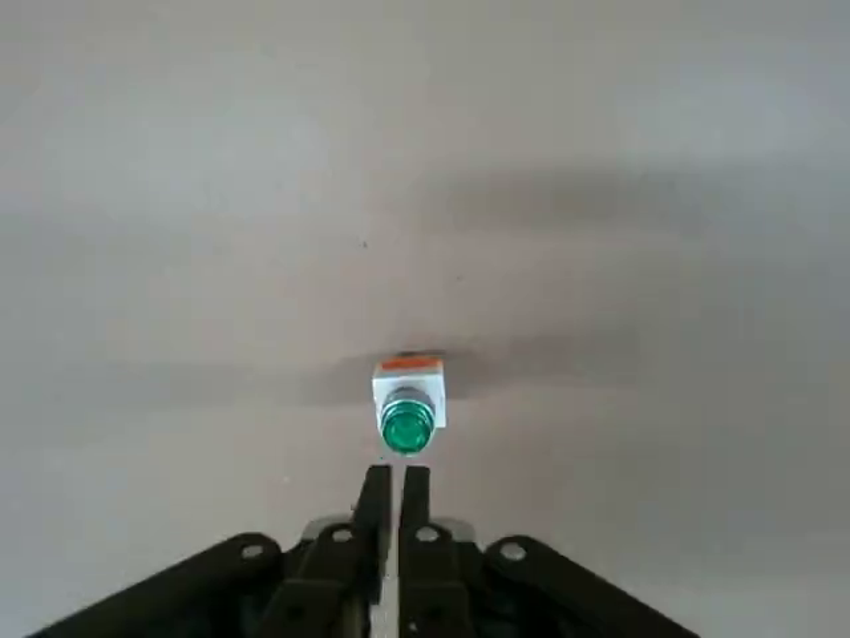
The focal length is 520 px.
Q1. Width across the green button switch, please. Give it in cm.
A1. 2.5 cm.

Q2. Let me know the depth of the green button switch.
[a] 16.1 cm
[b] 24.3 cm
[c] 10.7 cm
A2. [b]

